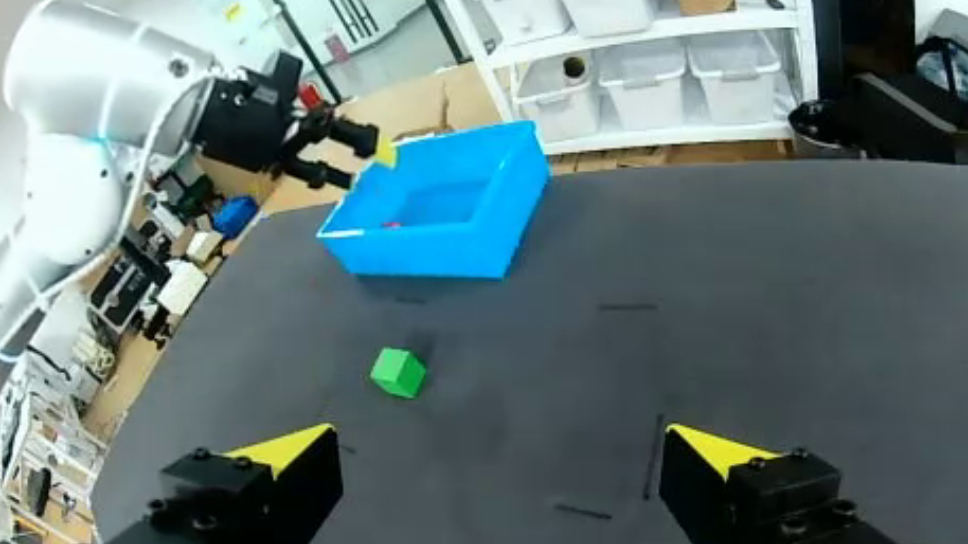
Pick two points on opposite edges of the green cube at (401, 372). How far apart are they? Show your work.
Real size ≈ 4.7 cm
Edge pixels: (376, 360), (425, 385)
Size in pixels = sqrt((425 - 376)^2 + (385 - 360)^2) = 55 px
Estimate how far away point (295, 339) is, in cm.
48.3
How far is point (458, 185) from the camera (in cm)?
56.0
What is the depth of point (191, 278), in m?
2.237
